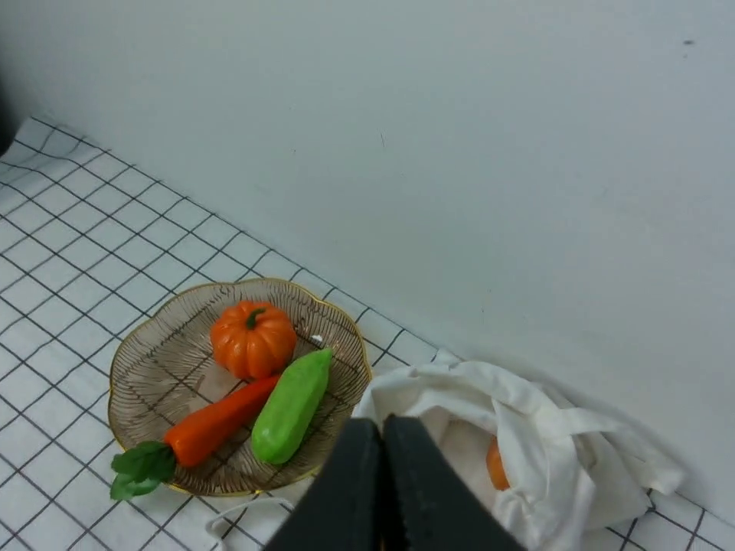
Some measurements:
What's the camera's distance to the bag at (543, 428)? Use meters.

0.56

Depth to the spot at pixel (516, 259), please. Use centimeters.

59

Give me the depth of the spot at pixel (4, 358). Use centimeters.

72

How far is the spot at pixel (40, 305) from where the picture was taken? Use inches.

30

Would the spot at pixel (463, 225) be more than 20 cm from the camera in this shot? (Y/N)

Y

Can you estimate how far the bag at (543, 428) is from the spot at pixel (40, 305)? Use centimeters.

55

